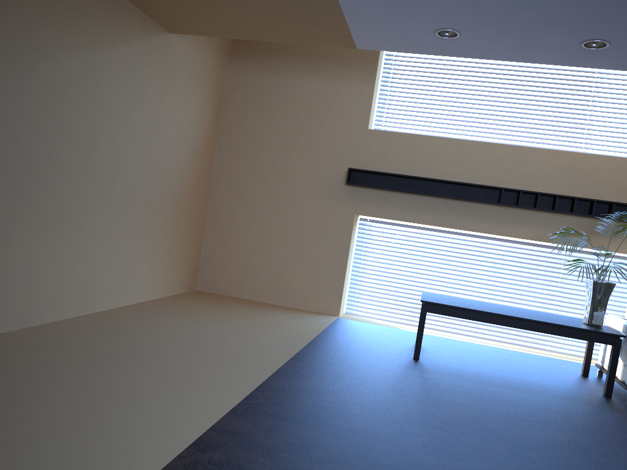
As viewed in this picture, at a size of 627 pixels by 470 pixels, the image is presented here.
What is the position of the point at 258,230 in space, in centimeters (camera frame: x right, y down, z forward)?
(-77, -26, 754)

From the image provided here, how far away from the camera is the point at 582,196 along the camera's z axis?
665 centimetres

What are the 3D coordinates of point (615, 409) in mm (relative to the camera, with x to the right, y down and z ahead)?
(2618, 1390, 4703)

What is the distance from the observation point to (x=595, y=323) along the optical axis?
5414mm

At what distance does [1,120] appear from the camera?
3908 millimetres

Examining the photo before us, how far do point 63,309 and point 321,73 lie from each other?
445cm

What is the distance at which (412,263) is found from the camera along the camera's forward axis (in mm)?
7441

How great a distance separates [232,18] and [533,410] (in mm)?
4396

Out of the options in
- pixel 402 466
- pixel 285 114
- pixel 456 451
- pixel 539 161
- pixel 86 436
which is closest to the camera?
pixel 86 436

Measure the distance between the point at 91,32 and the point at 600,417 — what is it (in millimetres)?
5353

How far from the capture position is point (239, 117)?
7563 millimetres

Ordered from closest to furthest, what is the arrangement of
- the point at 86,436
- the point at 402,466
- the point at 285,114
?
the point at 86,436 < the point at 402,466 < the point at 285,114

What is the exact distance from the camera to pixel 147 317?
555 cm

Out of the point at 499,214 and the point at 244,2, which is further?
the point at 499,214

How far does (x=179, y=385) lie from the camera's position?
3.65 m

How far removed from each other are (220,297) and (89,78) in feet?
11.5

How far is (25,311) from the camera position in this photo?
4.45 metres

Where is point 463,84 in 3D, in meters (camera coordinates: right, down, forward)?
(2.00, -2.21, 7.26)

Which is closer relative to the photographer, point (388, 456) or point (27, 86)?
point (388, 456)

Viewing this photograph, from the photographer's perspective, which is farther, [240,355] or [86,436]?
[240,355]

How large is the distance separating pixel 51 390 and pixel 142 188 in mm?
3101

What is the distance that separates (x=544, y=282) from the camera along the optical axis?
280 inches

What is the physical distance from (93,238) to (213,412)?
8.78 ft
